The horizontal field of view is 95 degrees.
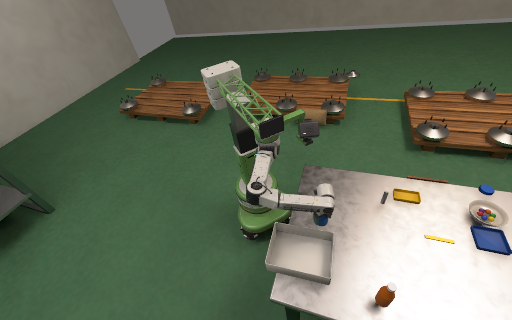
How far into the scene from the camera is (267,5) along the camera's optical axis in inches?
271.02

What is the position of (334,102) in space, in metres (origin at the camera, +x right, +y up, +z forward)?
(1.095, 0.802, 3.271)

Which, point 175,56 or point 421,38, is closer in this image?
point 421,38

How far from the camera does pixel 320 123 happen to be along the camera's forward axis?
336.2 centimetres

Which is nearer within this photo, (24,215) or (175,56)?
(24,215)

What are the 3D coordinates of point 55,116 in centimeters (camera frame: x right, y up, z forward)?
(-420.1, 91.1, 491.3)

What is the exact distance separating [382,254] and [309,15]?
7.24 m

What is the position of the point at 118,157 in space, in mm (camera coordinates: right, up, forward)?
(-2096, 38, 3575)

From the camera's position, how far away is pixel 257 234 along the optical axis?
219.3 centimetres

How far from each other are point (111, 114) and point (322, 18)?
6.03 meters

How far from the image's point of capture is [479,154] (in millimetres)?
2686

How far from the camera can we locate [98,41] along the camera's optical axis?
567.6 centimetres

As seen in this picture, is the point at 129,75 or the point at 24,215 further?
the point at 129,75

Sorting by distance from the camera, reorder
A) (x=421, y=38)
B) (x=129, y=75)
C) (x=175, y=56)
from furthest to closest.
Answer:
1. (x=175, y=56)
2. (x=129, y=75)
3. (x=421, y=38)

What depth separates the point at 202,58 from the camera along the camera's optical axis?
628.1 cm

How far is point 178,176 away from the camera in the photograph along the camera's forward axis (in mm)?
3093

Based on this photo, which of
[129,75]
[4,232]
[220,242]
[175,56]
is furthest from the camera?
[175,56]

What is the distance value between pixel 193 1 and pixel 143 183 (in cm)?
695.2

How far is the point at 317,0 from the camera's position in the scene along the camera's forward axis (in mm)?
6412

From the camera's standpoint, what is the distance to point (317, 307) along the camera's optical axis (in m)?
1.08

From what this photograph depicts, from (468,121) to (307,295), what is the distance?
10.094 ft

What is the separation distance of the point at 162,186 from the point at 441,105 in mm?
3836

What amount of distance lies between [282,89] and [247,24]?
4.66m
